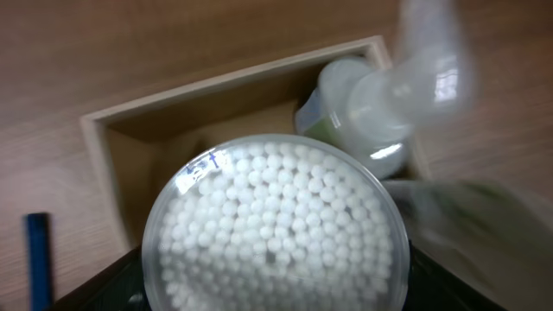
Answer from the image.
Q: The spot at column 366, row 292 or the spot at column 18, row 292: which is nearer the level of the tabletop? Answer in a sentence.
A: Of the spot at column 366, row 292 and the spot at column 18, row 292, the spot at column 18, row 292 is lower.
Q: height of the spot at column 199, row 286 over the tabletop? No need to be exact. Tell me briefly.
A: The spot at column 199, row 286 is 0.18m above the tabletop.
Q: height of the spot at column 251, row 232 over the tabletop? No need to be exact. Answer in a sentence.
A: Measured up from the tabletop, the spot at column 251, row 232 is at 0.18m.
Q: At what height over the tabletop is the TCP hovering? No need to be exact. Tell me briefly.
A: The tool tip's height over the tabletop is 0.17m.
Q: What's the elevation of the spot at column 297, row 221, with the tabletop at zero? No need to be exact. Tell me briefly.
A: The spot at column 297, row 221 is 0.18m above the tabletop.
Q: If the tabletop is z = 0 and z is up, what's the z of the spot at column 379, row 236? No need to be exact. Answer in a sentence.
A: Measured up from the tabletop, the spot at column 379, row 236 is at 0.18m.
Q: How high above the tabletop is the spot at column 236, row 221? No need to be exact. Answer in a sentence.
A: Measured up from the tabletop, the spot at column 236, row 221 is at 0.18m.
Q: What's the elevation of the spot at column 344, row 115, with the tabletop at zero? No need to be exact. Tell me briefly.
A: The spot at column 344, row 115 is 0.12m above the tabletop.
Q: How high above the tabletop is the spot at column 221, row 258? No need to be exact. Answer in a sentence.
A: Measured up from the tabletop, the spot at column 221, row 258 is at 0.18m.
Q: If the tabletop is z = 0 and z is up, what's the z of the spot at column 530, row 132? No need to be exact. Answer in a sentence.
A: Measured up from the tabletop, the spot at column 530, row 132 is at 0.00m.
